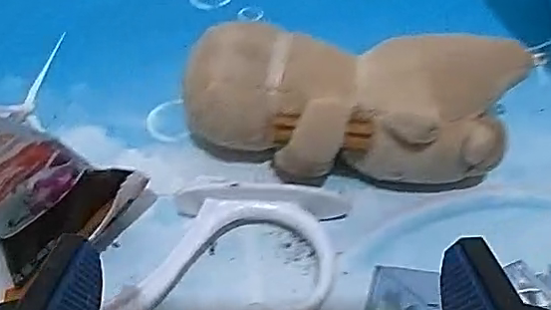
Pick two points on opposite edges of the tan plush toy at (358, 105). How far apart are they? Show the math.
Physical size ≈ 10.0 cm
Edges: (183, 95), (490, 114)
Apparent size = √((490 - 183)² + (114 - 95)²) = 308 px
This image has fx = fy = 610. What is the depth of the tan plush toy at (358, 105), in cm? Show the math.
Depth = focal length · physical size / apparent size = 610 · 10.0 / 308 = 19.8 cm
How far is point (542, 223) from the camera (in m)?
0.199
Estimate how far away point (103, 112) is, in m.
0.230
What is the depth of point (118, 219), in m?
0.194
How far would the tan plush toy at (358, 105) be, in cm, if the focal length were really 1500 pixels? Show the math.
Depth = focal length · physical size / apparent size = 1500 · 10.0 / 308 = 48.7 cm
